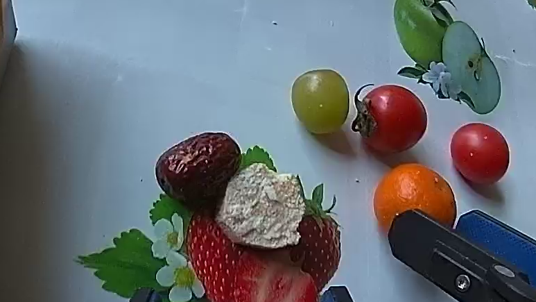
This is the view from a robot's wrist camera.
Sweeping across the image from its right edge, which of the brown round fruit seen at (193, 172) or the green grape seen at (321, 96) would the gripper draw level with first?
the green grape
If the brown round fruit seen at (193, 172) were turned to face toward the green grape seen at (321, 96), which way would it face in the image, right or left?
right
After applying np.flipud to the image, which would appear lower, the brown round fruit seen at (193, 172) or the green grape seen at (321, 96)?
the green grape
If you convert top-origin pixel y to y-up coordinates using y' = height - y, which has the smaller y', the green grape seen at (321, 96) or the brown round fruit seen at (193, 172)?
the brown round fruit
